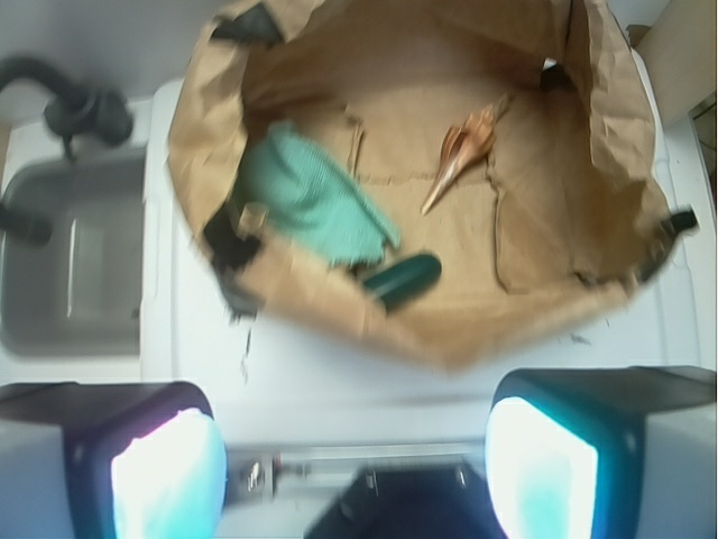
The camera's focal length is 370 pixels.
Is it the grey sink at 77,257 or the shell at 462,153 that's closer to the camera? the shell
Is it point 214,250 or point 33,48 that's closer to the camera? point 214,250
Is it point 250,316 or point 263,253 that's closer to the camera? point 263,253
At what distance from the camera does point 680,354 appear? No need to be exact. Don't use digits. twenty-five centimetres
Need depth of point 360,146 from the camera. No need to be exact. Don't use digits. twenty-eight centimetres
How much distance lies between the shell at 462,153 and the grey sink at 77,257, point to point? No need to be exact. Don't use digits. thirty-three centimetres
What's the camera's distance to point 376,33? No need to be exact. Don't use digits. twenty-six centimetres
How far is point 33,48 to point 360,146? No need to be exact. Don't use digits. twenty-eight centimetres
